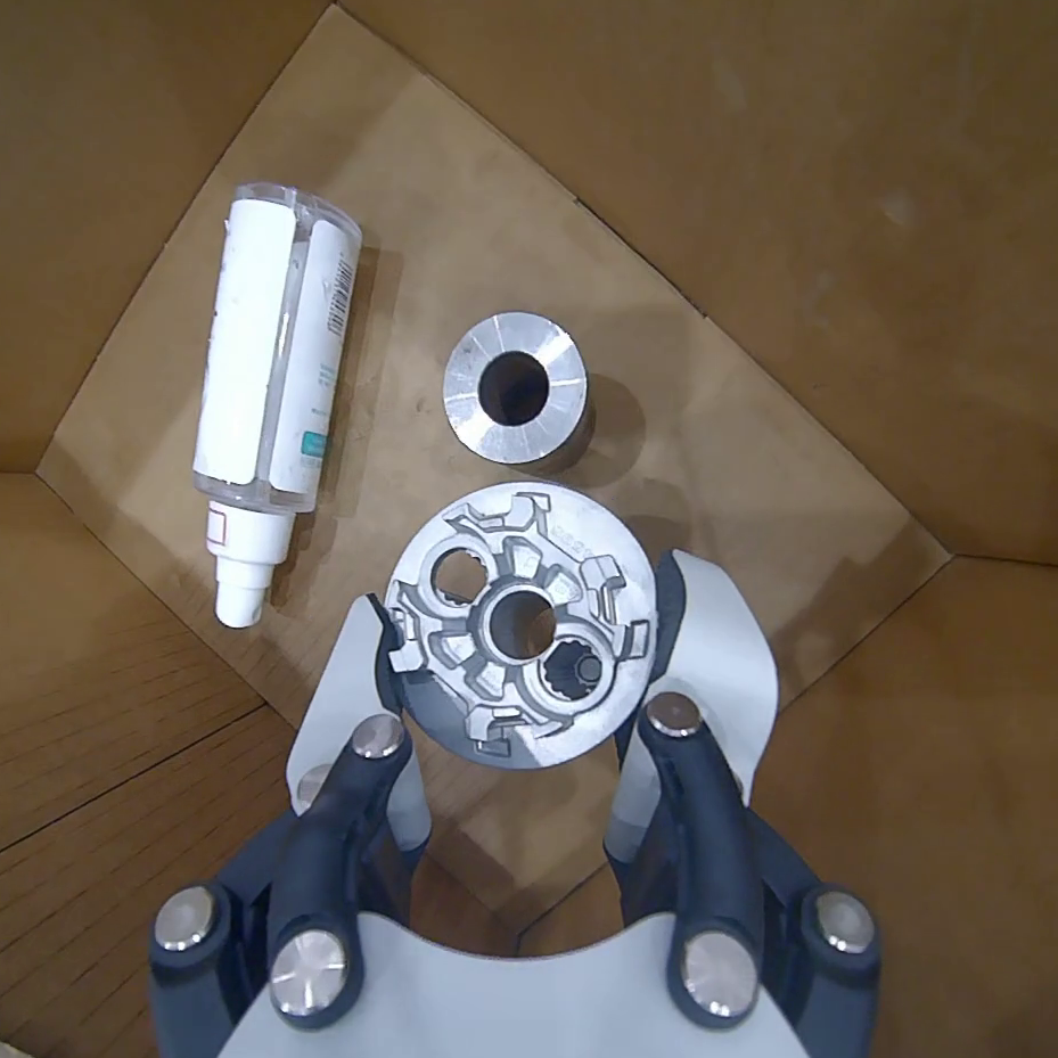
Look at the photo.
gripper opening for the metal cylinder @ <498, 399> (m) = 0.039
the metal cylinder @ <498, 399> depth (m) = 0.164
